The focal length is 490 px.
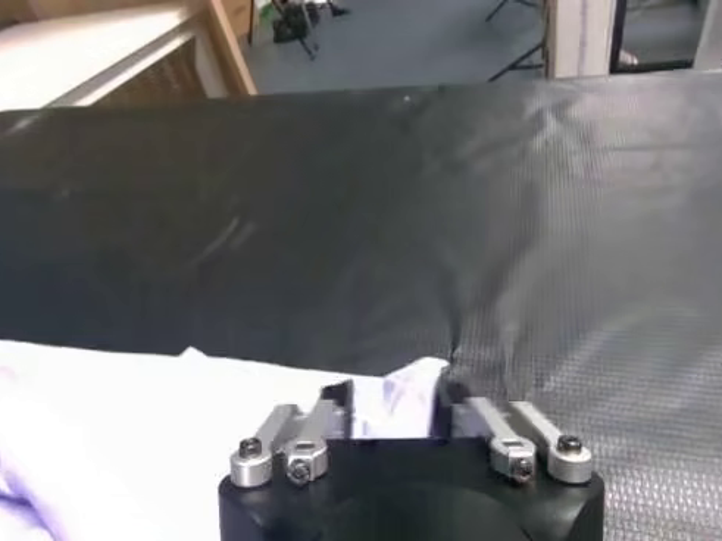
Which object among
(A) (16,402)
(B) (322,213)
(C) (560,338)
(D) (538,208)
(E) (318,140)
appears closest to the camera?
(C) (560,338)

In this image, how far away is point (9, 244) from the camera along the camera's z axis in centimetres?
43.0

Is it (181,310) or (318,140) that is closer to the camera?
(181,310)

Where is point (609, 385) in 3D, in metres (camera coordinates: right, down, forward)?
(0.113, 0.053, 0.216)

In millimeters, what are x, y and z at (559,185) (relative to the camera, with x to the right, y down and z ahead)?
(136, -58, 330)

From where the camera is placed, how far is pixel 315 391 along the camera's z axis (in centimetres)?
25.9

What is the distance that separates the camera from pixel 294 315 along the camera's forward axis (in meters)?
0.29

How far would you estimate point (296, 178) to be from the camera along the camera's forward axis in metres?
0.41

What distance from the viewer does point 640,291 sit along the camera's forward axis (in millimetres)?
251

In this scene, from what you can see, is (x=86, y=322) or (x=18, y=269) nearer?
(x=86, y=322)

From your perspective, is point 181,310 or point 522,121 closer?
point 181,310

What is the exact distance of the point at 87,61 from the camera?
0.92m

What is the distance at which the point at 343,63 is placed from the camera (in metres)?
2.99

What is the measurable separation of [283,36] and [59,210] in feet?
11.84

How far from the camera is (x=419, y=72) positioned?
2622mm

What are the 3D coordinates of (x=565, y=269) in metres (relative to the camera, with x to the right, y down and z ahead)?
(0.117, 0.000, 0.274)

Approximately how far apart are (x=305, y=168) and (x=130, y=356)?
0.21 metres

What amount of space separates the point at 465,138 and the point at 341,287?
18.3 centimetres

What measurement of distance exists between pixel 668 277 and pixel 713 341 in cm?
4.4

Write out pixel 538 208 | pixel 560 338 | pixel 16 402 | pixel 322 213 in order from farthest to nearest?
pixel 322 213
pixel 538 208
pixel 16 402
pixel 560 338

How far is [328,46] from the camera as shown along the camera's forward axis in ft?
10.80

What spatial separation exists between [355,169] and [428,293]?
158 mm

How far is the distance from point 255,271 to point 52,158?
0.39 meters
